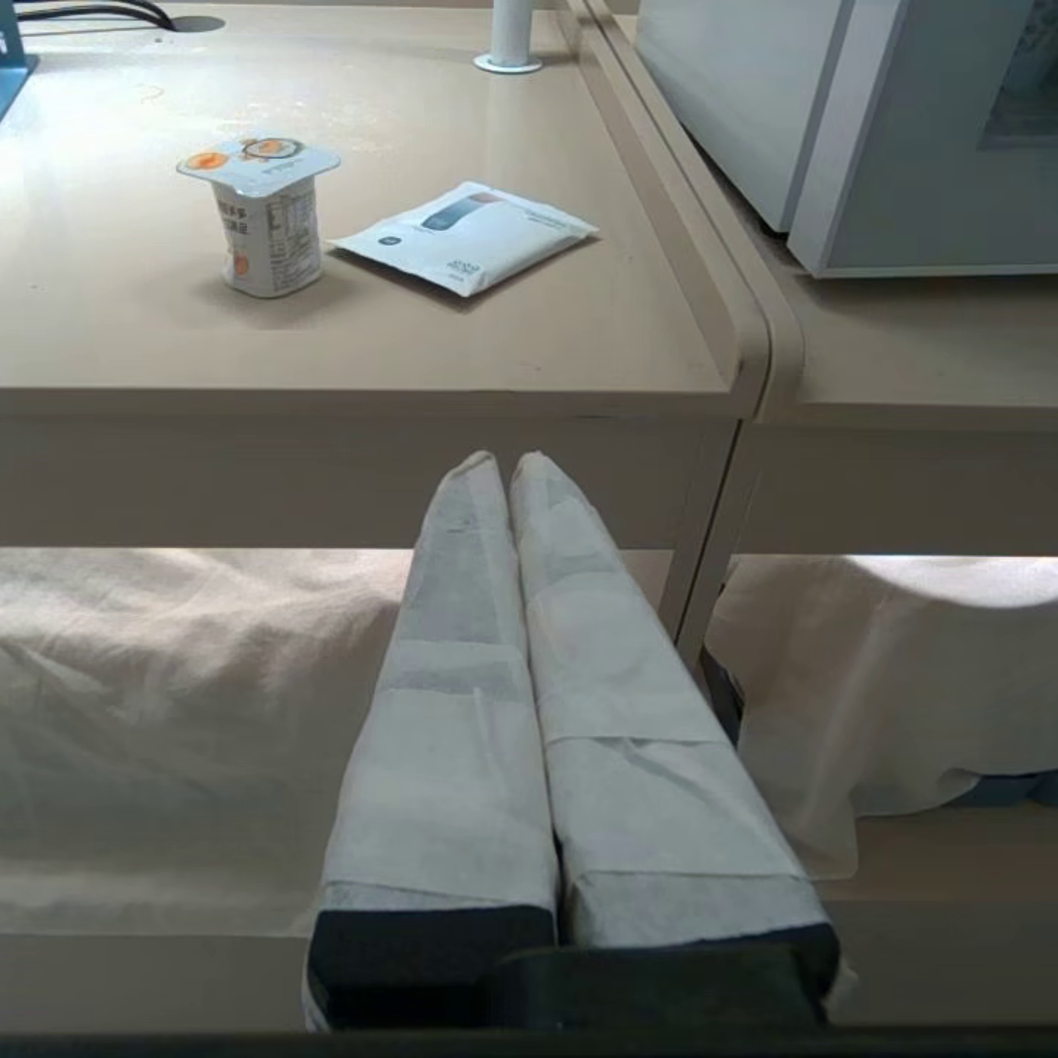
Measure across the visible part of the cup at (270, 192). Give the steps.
Physical size ≈ 7.5 cm
Opposite edges: (246, 138), (310, 282)
Apparent size = √((310 − 246)² + (282 − 138)²) = 158 px
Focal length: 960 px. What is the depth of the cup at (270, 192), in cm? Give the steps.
Distance from the camera = focal length × physical size ÷ apparent size = 960 × 7.5 ÷ 158 = 45.6 cm
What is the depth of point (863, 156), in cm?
45.1
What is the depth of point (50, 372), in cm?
43.0
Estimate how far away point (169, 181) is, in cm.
59.4
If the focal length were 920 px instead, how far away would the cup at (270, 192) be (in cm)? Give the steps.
Distance from the camera = focal length × physical size ÷ apparent size = 920 × 7.5 ÷ 158 = 43.7 cm
